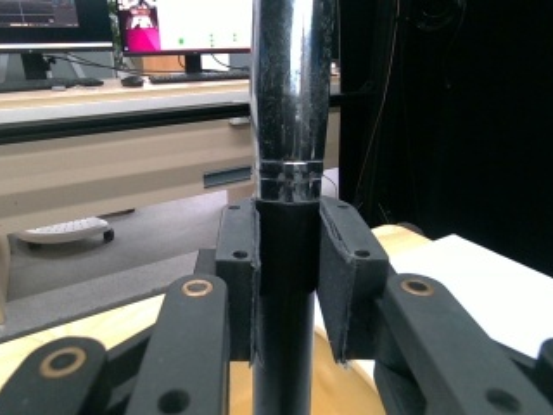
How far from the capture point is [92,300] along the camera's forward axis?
1379 mm

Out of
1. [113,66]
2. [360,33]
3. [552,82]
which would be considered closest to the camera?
[552,82]

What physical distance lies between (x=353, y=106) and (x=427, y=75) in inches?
10.36

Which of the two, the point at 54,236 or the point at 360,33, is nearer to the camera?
the point at 360,33

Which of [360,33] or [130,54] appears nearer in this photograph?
[360,33]

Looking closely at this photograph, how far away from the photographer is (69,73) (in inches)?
67.90

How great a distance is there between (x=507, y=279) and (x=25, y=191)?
4.224 ft

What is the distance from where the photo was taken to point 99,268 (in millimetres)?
1566

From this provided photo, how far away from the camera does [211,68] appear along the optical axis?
5.727 ft

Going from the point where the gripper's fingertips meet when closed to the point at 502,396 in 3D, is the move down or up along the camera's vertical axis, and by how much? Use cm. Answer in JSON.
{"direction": "down", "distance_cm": 1.7}

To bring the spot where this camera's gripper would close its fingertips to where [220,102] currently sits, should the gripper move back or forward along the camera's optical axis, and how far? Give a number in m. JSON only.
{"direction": "forward", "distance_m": 0.984}

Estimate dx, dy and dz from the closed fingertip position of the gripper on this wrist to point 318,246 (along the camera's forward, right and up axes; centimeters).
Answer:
(-1.4, 1.0, -0.3)

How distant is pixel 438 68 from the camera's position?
1.308 m

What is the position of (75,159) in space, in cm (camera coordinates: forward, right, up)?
(119.2, -66.9, 15.8)

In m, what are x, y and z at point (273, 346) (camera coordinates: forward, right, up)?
(0.104, -0.001, -0.038)

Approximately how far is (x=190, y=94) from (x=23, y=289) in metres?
1.028

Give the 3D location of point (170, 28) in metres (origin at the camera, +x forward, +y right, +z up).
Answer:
(1.511, -0.440, 0.739)

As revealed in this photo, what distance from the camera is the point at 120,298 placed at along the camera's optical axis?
1.392 m

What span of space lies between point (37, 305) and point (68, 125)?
0.827 m

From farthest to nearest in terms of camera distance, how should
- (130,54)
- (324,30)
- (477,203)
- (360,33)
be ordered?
(130,54)
(477,203)
(360,33)
(324,30)

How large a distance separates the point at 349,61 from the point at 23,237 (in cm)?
157.6

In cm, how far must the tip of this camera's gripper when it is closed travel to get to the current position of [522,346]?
33.2

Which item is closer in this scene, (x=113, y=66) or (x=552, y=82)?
(x=552, y=82)

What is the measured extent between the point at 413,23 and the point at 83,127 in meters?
1.061

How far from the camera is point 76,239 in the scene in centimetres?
165.3

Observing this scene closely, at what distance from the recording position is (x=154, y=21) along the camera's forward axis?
1481 mm

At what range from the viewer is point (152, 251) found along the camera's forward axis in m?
1.716
